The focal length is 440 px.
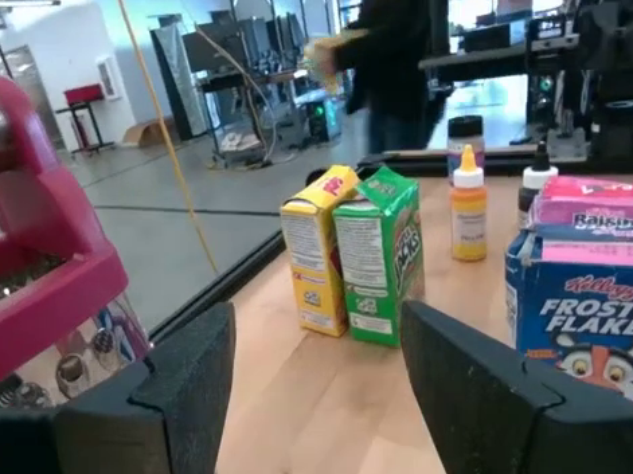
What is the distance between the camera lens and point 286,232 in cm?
35.5

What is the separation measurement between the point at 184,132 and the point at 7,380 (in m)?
6.287

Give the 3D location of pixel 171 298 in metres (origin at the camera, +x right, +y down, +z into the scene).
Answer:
(-0.783, 0.333, 2.273)

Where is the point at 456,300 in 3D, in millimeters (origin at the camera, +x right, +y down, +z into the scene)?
(125, 57, 405)

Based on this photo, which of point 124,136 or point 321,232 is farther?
point 124,136

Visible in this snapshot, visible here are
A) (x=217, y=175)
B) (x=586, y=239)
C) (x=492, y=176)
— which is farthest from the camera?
(x=217, y=175)

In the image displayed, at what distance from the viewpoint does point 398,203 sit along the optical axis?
32.7 cm

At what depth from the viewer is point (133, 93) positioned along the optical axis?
5.528 meters

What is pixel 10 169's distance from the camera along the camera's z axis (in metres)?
0.122

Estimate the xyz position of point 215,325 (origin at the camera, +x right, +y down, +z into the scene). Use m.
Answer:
(-0.021, 0.018, 0.088)

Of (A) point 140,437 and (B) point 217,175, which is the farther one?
(B) point 217,175

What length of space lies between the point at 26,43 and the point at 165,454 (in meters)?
6.335

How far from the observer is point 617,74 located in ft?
1.940

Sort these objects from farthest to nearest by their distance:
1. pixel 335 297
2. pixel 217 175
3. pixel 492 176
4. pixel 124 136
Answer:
1. pixel 124 136
2. pixel 217 175
3. pixel 492 176
4. pixel 335 297

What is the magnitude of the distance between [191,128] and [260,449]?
6050 mm

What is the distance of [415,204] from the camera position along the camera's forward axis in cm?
36.0

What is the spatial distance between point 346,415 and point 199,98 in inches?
227.23

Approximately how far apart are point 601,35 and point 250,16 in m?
5.382

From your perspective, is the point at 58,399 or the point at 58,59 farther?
the point at 58,59

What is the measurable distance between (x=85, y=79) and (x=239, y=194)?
2.973 meters

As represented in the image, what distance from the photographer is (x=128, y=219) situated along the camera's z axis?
3.684m

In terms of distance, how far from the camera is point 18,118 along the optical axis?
118mm

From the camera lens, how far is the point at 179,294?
2.310m
